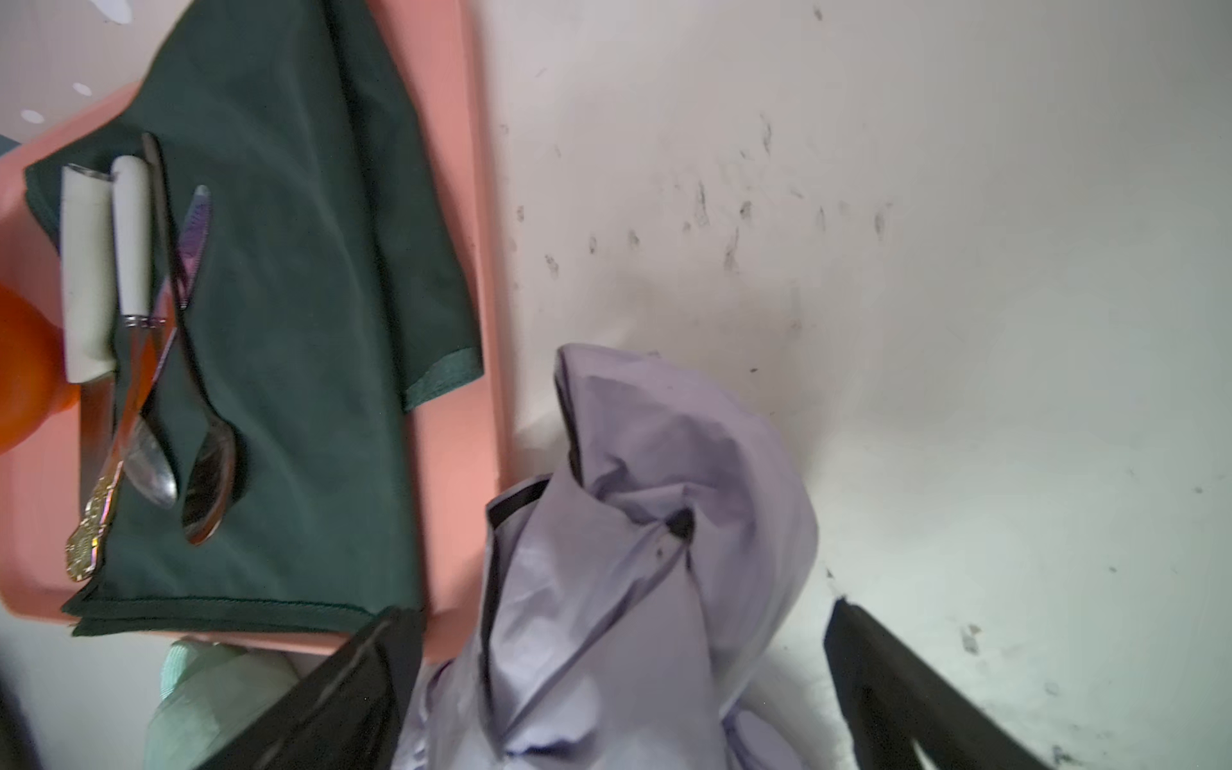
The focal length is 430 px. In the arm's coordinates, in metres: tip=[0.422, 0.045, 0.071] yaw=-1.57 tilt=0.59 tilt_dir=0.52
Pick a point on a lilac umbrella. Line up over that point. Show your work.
Lilac umbrella: at (633, 498)
Going straight down, the gripper lands at: (619, 627)
Gap right in the image ~ 0.002 m
Gap up in the image ~ 0.027 m
Image right, in the arm's axes = (cos(yaw), sin(yaw)) = (cos(-1.57), sin(-1.57)) = (0.001, -1.000)
Image up, in the arm's axes = (-sin(yaw), cos(yaw)) = (1.000, 0.001)
Move = gap right * image right + gap up * image up = 0.002 * (0.001, -1.000) + 0.027 * (1.000, 0.001) = (0.027, -0.002) m
New position = tip + move = (0.422, 0.045) + (0.027, -0.002) = (0.449, 0.043) m
Length of the move = sqrt(0.027**2 + (-0.002)**2) = 0.027 m
Lined up to begin with (within 0.02 m)? 0.027 >= 0.02, so no
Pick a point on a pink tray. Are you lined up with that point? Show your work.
Pink tray: at (428, 40)
Going straight down, the gripper lands at: (619, 627)
Gap right in the image ~ -0.100 m
Gap up in the image ~ 0.186 m
Image right, in the arm's axes = (cos(yaw), sin(yaw)) = (cos(-1.57), sin(-1.57)) = (0.001, -1.000)
Image up, in the arm's axes = (-sin(yaw), cos(yaw)) = (1.000, 0.001)
Move = gap right * image right + gap up * image up = -0.100 * (0.001, -1.000) + 0.186 * (1.000, 0.001) = (0.186, 0.100) m
New position = tip + move = (0.422, 0.045) + (0.186, 0.100) = (0.608, 0.145) m
Length of the move = sqrt(0.186**2 + 0.100**2) = 0.211 m
Lined up (within 0.02 m)? 0.211 >= 0.02, so no
